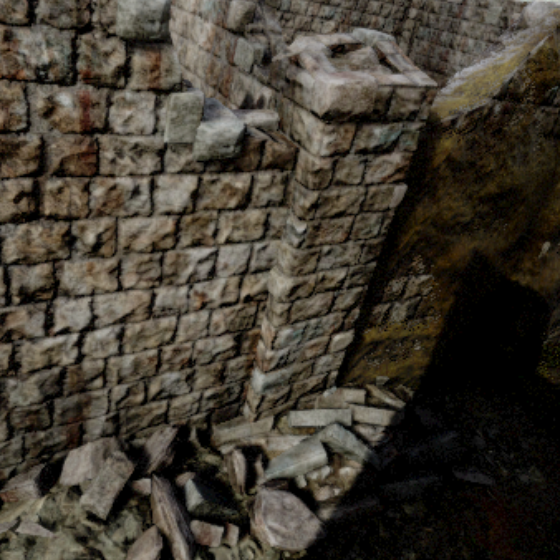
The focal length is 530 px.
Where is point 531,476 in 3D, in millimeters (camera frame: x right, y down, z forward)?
(3556, 2739, 7890)

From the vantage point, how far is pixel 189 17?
8.49 m

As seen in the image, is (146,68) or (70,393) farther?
(70,393)

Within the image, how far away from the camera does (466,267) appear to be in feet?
25.9

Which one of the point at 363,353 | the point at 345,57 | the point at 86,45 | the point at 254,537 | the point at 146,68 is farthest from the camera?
the point at 363,353

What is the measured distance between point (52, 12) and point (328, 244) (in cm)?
351

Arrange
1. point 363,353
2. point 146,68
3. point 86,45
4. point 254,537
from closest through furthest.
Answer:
point 86,45 < point 146,68 < point 254,537 < point 363,353

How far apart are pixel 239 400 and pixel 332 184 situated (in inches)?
129

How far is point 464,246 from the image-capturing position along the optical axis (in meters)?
7.57

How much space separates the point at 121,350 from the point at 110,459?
1241 mm

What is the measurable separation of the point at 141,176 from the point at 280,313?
2.35 metres

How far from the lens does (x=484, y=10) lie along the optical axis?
47.3 ft

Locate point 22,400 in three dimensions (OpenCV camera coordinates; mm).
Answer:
(-2606, 1185, 5478)

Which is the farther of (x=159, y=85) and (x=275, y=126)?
(x=275, y=126)

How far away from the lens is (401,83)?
16.6 feet

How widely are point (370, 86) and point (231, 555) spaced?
5033 millimetres

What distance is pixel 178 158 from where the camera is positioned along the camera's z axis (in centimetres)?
480

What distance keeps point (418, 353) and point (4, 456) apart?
586 centimetres

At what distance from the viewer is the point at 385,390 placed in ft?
28.1

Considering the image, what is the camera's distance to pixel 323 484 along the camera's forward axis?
7.04 meters

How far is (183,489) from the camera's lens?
6.15 meters

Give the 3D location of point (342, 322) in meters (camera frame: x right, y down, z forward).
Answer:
(0.79, 0.51, 6.91)

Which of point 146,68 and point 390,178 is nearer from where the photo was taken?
point 146,68
